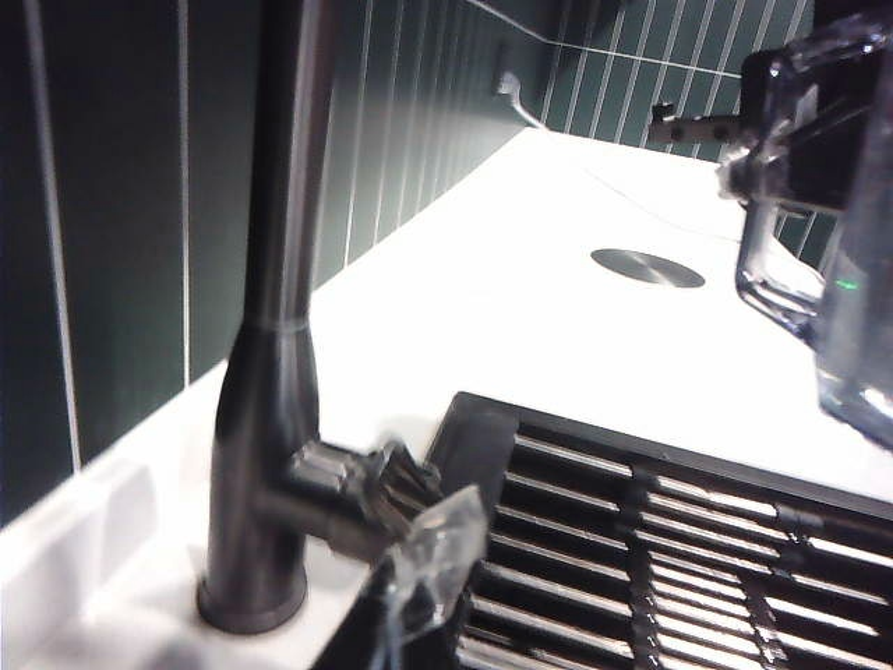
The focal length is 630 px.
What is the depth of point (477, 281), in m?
0.76
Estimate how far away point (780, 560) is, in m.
0.44
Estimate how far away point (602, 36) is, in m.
1.80
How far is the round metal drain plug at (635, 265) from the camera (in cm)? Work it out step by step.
Real span ≈ 16.4 cm
Opposite edges: (591, 254), (703, 282)
Span in the image = sqrt((703 - 591)^2 + (282 - 254)^2) = 115 px
Distance from the camera = focal length * real span / span in the image = 630 * 16.4 / 115 = 89.8 cm
